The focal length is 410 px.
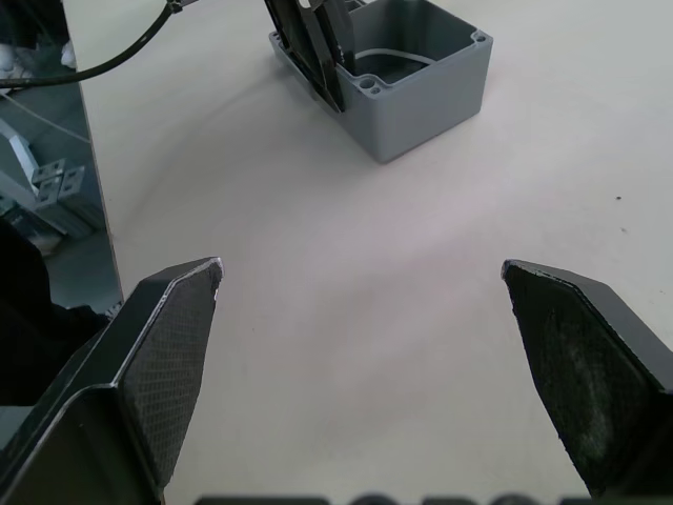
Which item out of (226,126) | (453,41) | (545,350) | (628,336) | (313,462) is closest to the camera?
(628,336)

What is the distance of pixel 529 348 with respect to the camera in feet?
0.30

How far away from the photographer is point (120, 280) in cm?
23.4

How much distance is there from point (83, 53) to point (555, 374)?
0.48 meters

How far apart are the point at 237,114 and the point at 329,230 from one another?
129mm

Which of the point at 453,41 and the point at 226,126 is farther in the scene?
the point at 226,126

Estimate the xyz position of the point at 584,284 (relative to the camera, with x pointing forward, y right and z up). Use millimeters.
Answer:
(76, 46, -7)

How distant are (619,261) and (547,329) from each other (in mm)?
112

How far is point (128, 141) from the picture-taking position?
11.91 inches

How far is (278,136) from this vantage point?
0.26 metres

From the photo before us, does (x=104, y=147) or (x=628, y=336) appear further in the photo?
(x=104, y=147)

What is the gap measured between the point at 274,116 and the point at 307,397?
185 millimetres

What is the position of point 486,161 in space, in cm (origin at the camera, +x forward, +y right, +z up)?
(21.4, 7.8, 4.6)

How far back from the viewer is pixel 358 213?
0.22 m

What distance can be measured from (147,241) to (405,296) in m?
0.16

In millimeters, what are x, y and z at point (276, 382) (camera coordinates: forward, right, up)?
(177, -26, -57)

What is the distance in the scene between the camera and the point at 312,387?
17.2cm

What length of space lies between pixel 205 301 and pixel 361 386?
93 millimetres

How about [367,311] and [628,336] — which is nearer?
[628,336]

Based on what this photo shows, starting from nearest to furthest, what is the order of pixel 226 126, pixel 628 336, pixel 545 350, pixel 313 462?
pixel 628 336
pixel 545 350
pixel 313 462
pixel 226 126

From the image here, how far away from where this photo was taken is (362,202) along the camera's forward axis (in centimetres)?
22.0

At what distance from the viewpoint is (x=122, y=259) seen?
242 millimetres

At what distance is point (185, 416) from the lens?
0.08 m
